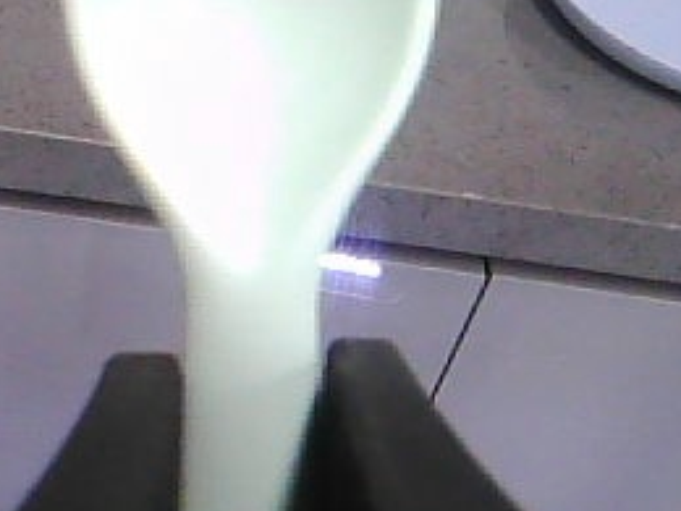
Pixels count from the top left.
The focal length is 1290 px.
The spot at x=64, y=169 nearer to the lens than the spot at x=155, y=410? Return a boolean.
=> False
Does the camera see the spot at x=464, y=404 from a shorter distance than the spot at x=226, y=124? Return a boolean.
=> False
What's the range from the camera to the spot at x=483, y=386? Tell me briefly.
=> I'd estimate 80.0 cm.
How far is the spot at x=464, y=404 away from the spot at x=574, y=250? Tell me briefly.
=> roughly 14.6 cm
